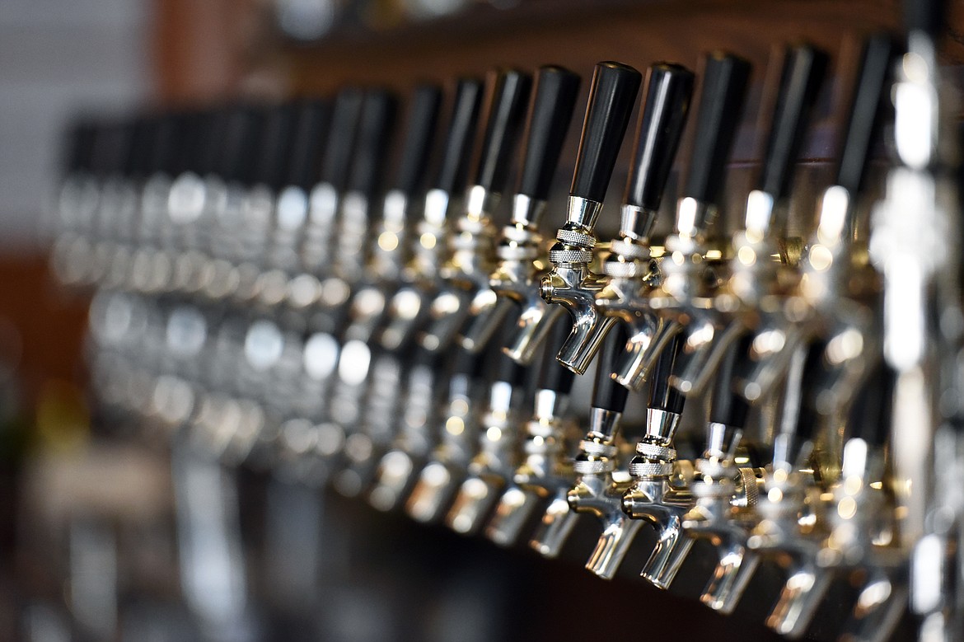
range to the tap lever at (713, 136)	39.1 inches
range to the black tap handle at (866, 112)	38.9 inches
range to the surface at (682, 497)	39.9 inches
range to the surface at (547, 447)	44.0 inches
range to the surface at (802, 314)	38.9 inches
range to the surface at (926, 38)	38.7 inches
